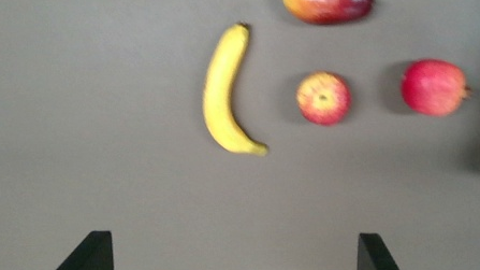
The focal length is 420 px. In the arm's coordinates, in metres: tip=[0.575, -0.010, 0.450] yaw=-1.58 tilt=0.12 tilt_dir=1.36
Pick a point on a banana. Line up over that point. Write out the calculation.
Banana: at (222, 127)
Going straight down, the gripper lands at: (289, 118)
Gap right in the picture ≈ -0.094 m
Gap up in the picture ≈ -0.008 m
Picture right, in the arm's axes = (cos(yaw), sin(yaw)) = (cos(-1.58), sin(-1.58)) = (-0.009, -1.000)
Picture up, in the arm's axes = (-sin(yaw), cos(yaw)) = (1.000, -0.009)
Move = gap right × picture right + gap up × picture up = -0.094 × (-0.009, -1.000) + (-0.008) × (1.000, -0.009) = (-0.007, 0.094) m
Target = tip + move = (0.575, -0.010) + (-0.007, 0.094) = (0.568, 0.084) m
Length of the move = √((-0.007)² + 0.094²) = 0.094 m
Lined up to begin with (within 0.02 m)? 0.094 ≥ 0.02, so no
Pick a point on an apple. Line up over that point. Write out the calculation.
Apple: at (323, 95)
Going straight down, the gripper lands at: (289, 118)
Gap right in the picture ≈ 0.047 m
Gap up in the picture ≈ 0.038 m
Picture right, in the arm's axes = (cos(yaw), sin(yaw)) = (cos(-1.58), sin(-1.58)) = (-0.009, -1.000)
Picture up, in the arm's axes = (-sin(yaw), cos(yaw)) = (1.000, -0.009)
Move = gap right × picture right + gap up × picture up = 0.047 × (-0.009, -1.000) + 0.038 × (1.000, -0.009) = (0.038, -0.047) m
Target = tip + move = (0.575, -0.010) + (0.038, -0.047) = (0.613, -0.057) m
Length of the move = √(0.038² + (-0.047)²) = 0.060 m
Lined up to begin with (within 0.02 m)? 0.060 ≥ 0.02, so no
